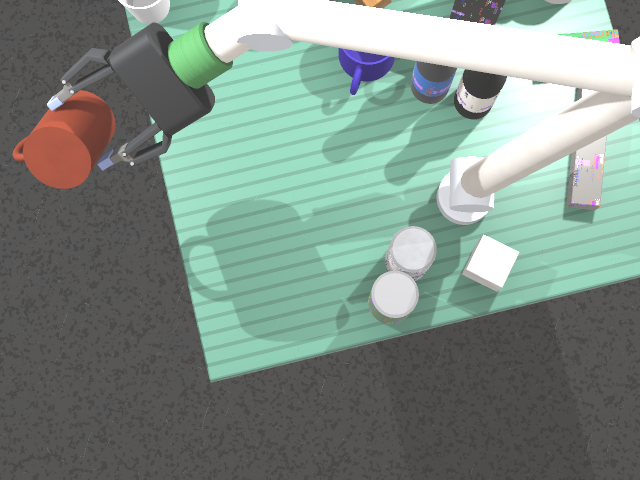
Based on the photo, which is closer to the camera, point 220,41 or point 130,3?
point 220,41

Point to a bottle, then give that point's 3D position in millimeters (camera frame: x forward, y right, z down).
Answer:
(477, 93), at (1627, 222, -207)

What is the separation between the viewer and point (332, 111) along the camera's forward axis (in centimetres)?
176.3

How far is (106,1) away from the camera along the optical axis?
248.9cm

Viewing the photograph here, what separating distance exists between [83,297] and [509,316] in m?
0.883

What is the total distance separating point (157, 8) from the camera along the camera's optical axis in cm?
170.8

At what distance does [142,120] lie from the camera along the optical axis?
96.39 inches

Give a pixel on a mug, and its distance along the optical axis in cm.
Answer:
[68,141], 136.5 cm

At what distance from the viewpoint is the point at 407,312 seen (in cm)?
159.5

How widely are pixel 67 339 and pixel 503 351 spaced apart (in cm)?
89.9

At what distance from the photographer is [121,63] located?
52.38 inches

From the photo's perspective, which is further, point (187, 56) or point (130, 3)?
point (130, 3)

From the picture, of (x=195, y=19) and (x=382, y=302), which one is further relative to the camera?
(x=195, y=19)

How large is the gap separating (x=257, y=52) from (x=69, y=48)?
0.833 meters

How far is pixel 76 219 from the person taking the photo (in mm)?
2417

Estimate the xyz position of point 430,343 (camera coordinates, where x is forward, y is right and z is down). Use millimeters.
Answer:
(2375, 228, 213)

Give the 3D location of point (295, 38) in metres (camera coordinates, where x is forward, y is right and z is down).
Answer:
(1.275, -0.027, -0.223)

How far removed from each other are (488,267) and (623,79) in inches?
23.67

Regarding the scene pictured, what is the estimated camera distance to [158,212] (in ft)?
7.934
